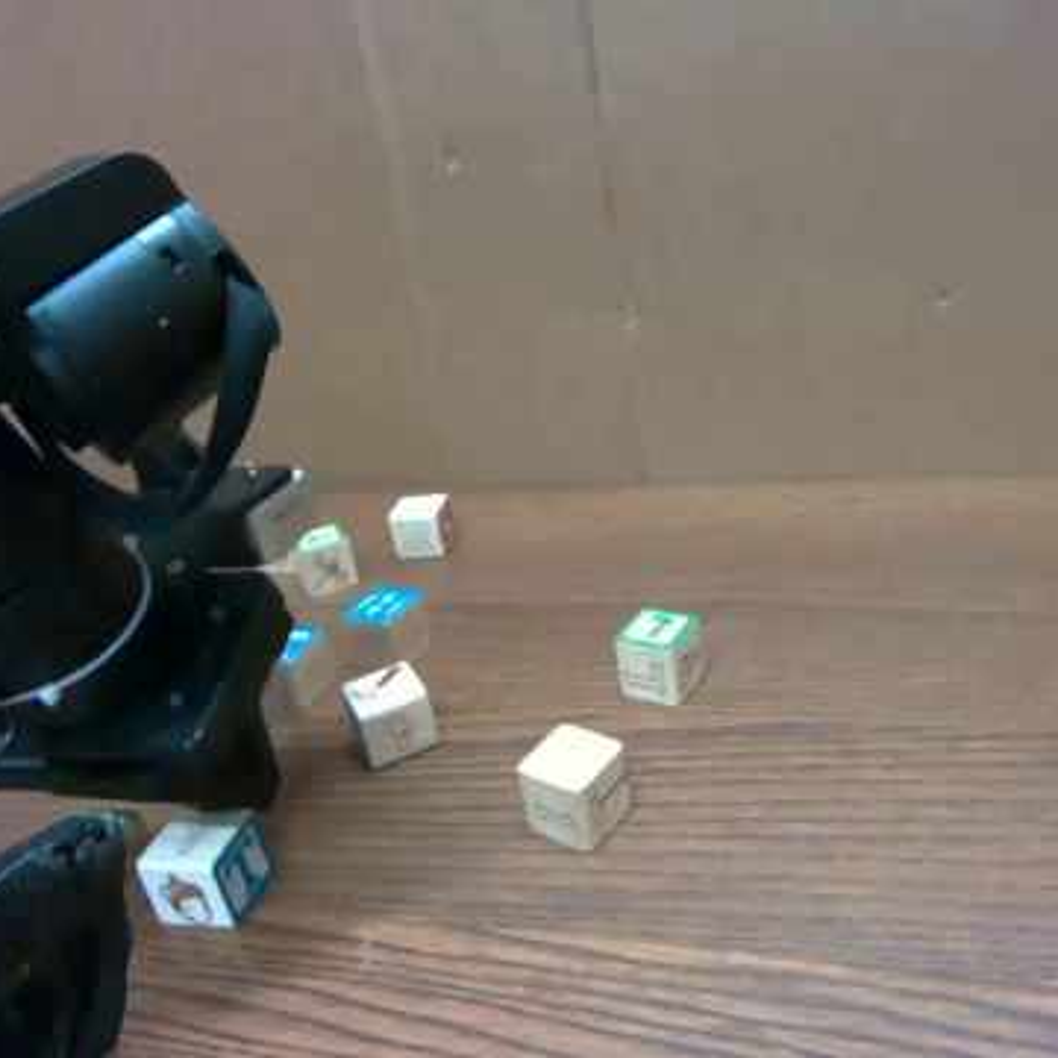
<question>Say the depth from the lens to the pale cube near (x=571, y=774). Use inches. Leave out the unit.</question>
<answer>13.6</answer>
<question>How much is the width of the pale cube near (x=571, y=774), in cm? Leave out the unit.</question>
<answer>4.6</answer>
